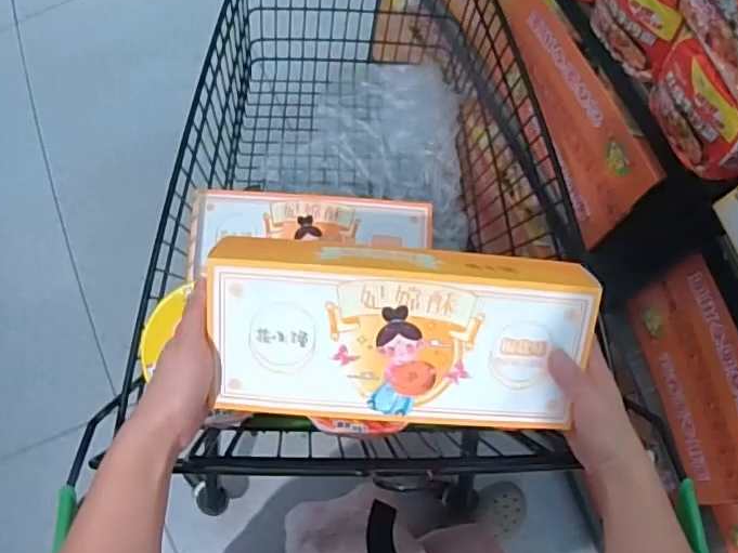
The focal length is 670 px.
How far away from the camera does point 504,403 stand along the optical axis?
0.476 metres

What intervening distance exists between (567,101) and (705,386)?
44.8 cm

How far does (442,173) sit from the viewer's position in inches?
43.08

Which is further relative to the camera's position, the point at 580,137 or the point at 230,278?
the point at 580,137

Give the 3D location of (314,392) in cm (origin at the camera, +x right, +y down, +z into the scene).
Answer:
(-3.9, 8.3, 47.4)

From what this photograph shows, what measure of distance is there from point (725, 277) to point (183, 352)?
0.598m

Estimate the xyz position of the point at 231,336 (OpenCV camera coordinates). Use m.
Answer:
(-0.095, 0.041, 0.457)

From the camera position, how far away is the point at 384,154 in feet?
3.637

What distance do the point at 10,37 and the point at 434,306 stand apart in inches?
75.03

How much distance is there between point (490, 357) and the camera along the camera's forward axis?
0.464 meters

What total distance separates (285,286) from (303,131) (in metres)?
0.709

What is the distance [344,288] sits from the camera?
0.450m

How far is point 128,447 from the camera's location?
16.22 inches

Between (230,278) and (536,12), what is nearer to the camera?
(230,278)

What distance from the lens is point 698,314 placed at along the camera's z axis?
0.811m

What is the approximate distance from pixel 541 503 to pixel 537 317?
107.9cm

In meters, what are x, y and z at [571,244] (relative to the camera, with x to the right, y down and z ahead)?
(0.318, -0.053, 1.020)

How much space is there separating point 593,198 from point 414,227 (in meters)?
0.320

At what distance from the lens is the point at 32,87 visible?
1688 mm

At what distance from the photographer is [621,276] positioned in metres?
0.972
